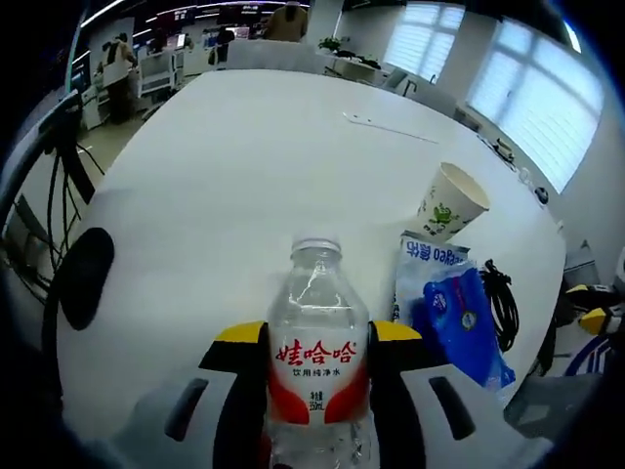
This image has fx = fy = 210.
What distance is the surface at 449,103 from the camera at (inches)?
45.9 in.
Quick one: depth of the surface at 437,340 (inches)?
4.8 in.
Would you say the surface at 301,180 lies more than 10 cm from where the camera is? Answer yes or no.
Yes.
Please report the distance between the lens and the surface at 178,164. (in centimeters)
21.1 cm.
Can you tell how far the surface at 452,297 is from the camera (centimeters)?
14.4 cm.
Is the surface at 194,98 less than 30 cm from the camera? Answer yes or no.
No.
